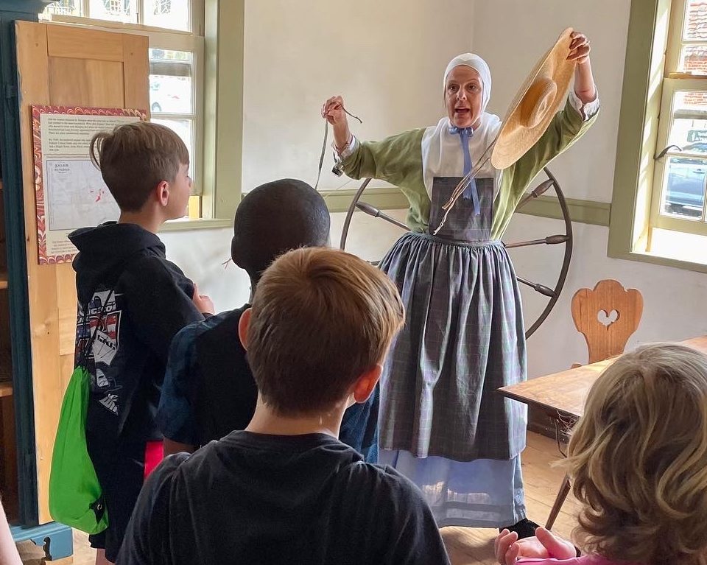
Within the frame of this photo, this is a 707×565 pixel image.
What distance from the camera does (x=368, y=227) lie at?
356cm

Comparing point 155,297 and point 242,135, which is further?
point 242,135

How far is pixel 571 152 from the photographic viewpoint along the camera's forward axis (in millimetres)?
3350

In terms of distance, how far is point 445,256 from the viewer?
7.79ft

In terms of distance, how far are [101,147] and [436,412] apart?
4.33 ft

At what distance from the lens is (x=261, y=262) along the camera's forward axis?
1.21 meters

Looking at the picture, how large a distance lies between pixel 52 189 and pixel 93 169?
131 mm

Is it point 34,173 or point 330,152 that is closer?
point 34,173

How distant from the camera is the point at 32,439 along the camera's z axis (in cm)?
228

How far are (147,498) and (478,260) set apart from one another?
1.64 meters

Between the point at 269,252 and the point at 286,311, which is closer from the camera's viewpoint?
the point at 286,311

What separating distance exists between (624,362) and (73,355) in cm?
179

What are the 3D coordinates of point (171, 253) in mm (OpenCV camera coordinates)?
(-683, -108, 2975)

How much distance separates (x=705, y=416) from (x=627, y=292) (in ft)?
5.76

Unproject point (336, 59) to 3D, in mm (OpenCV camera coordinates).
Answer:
(-69, -929, 3305)

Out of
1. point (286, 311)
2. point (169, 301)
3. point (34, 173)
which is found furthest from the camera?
point (34, 173)

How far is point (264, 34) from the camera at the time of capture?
10.1 feet

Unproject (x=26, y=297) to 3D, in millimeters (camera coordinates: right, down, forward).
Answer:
(-905, 41, 2199)

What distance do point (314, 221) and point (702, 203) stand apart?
2.32 meters

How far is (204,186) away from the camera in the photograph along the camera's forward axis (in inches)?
123

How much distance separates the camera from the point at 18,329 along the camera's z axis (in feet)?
7.27

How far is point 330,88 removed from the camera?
3305 millimetres

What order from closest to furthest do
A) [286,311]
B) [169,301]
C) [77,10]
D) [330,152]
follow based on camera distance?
[286,311] → [169,301] → [77,10] → [330,152]
